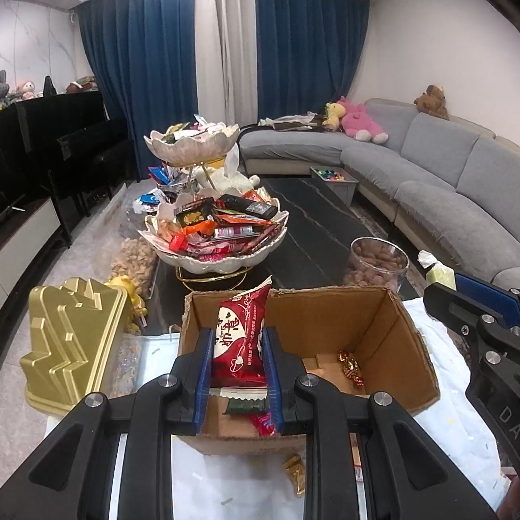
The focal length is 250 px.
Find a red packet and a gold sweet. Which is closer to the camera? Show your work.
Red packet: at (240, 332), depth ≈ 11.0 cm
Gold sweet: at (294, 476), depth ≈ 21.3 cm
Comparison: 11.0 < 21.3
Closer to the camera: red packet
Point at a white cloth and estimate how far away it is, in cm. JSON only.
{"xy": [440, 360], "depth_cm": 30.4}
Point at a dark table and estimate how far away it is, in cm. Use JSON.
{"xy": [320, 223], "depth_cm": 66.2}
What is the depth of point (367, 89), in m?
1.906
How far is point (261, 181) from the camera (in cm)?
92.8
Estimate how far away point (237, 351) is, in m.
0.105
